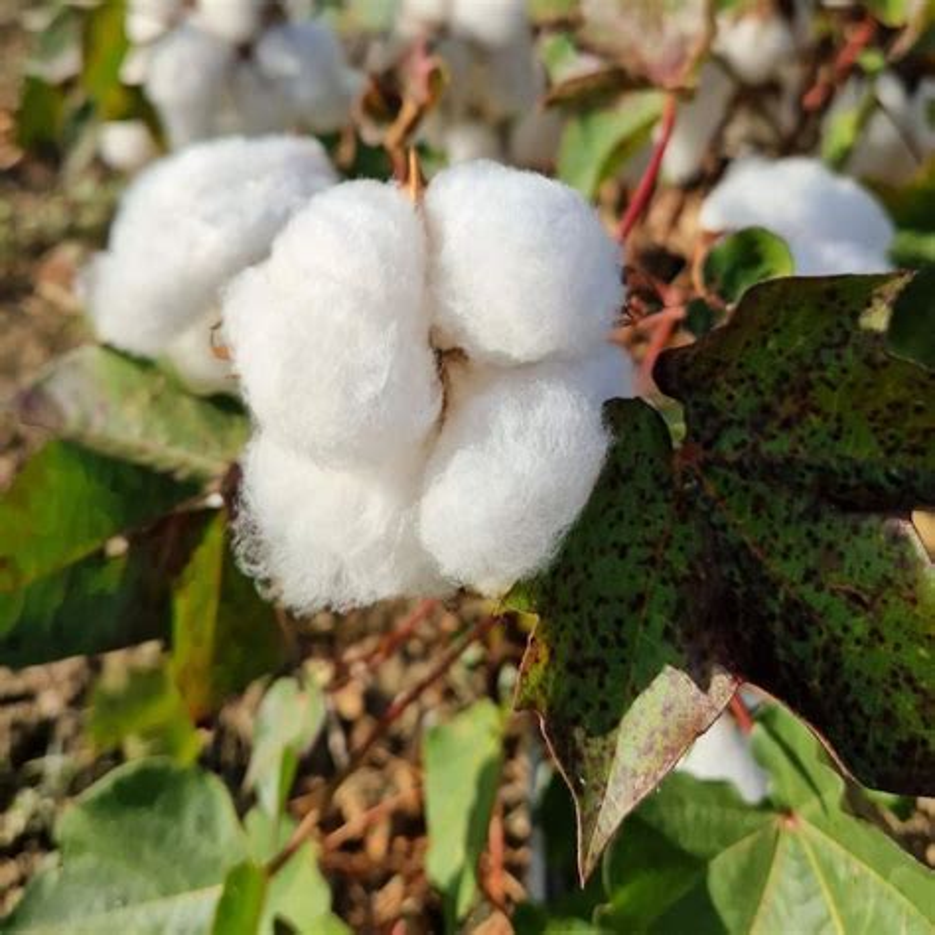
In this image, the depth of the green leaf at (624, 638) is roughly 283 mm.
The real width of the red stem at (649, 172) is roughly 3 mm.
